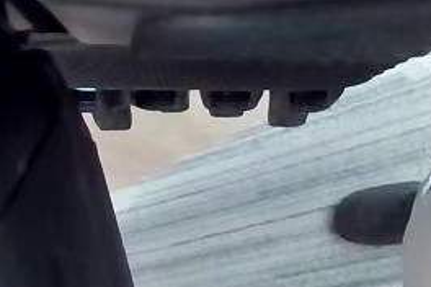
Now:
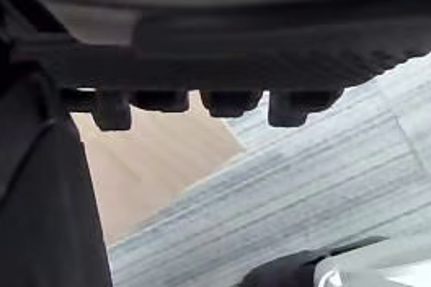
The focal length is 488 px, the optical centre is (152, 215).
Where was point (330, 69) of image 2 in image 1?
on the gripper
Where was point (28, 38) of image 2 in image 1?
on the gripper
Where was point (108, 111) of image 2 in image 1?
on the gripper
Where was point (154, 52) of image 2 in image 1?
on the gripper
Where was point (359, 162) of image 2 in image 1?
out of view
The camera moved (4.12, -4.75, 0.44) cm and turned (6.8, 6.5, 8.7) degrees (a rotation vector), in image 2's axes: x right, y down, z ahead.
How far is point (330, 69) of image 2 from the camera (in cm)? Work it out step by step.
In image 1: it moves with the camera, so can't triangulate
Depth ≈ 7.2 cm
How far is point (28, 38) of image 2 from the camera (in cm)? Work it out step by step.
In image 1: it moves with the camera, so can't triangulate
Depth ≈ 6.6 cm
